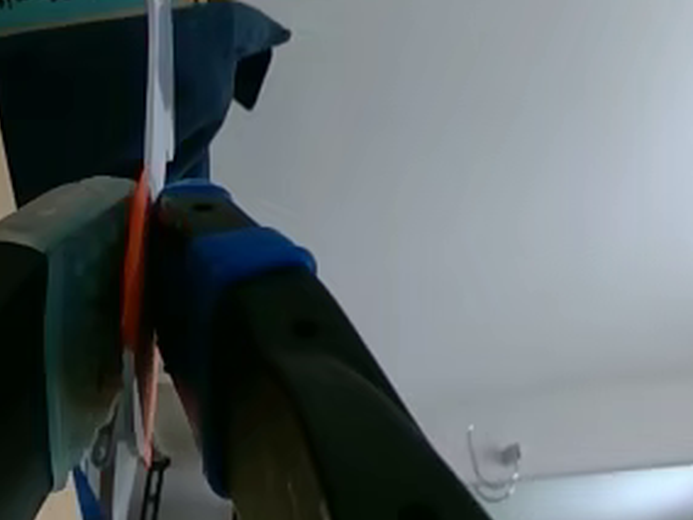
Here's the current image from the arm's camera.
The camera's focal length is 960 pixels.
depth order the spot at pixel (x=562, y=479) vs the spot at pixel (x=491, y=242) - farther:
the spot at pixel (x=562, y=479)
camera range to the spot at pixel (x=621, y=355):
2.4 metres
range to the spot at pixel (x=574, y=18):
1.3 metres
farther from lens, the spot at pixel (x=342, y=416) or the spot at pixel (x=247, y=123):
the spot at pixel (x=247, y=123)
sensor-to-spot at pixel (x=411, y=186) distance:
1.7 metres
